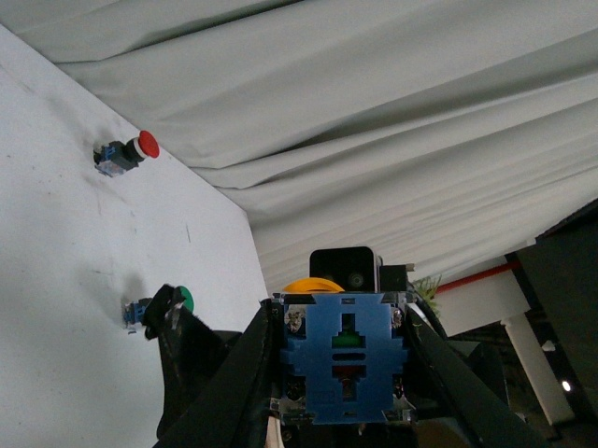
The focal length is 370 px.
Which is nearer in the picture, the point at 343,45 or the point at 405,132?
the point at 343,45

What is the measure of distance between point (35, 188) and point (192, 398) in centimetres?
35.2

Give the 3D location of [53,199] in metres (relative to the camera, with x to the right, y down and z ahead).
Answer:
(-0.263, -0.032, 0.395)

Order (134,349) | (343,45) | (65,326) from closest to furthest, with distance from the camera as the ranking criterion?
(65,326)
(134,349)
(343,45)

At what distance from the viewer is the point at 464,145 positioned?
91.9cm

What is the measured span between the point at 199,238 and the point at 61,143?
0.983 ft

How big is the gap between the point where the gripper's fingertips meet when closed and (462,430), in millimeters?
45

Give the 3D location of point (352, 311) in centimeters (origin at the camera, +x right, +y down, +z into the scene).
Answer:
(1.2, 1.9, 8.7)

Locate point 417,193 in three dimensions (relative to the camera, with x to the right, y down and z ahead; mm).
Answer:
(346, -104, 1098)

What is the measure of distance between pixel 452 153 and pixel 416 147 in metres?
0.163

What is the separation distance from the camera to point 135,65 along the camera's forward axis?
0.484 m

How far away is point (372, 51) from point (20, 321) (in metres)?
0.558

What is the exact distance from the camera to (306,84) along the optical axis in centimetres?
60.1

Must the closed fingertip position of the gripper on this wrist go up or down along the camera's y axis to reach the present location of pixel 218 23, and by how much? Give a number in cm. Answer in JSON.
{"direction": "up", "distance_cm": 27.2}

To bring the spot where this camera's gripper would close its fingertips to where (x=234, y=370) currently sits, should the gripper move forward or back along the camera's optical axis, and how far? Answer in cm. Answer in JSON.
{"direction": "back", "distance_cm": 2.9}

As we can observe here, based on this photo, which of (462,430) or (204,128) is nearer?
(462,430)

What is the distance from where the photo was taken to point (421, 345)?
0.265 ft

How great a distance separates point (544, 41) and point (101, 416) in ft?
2.773

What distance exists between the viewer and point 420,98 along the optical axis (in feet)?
2.342

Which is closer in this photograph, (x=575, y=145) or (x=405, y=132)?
(x=405, y=132)

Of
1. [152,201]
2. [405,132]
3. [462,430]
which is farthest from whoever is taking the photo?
[405,132]

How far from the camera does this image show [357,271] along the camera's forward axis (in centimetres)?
23.9

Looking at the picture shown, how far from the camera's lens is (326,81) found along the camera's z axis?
1.985ft

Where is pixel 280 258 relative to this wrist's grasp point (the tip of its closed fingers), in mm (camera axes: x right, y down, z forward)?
(-68, 69, 1056)

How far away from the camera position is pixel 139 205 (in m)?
0.543

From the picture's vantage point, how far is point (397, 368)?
86mm

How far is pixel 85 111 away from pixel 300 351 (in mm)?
544
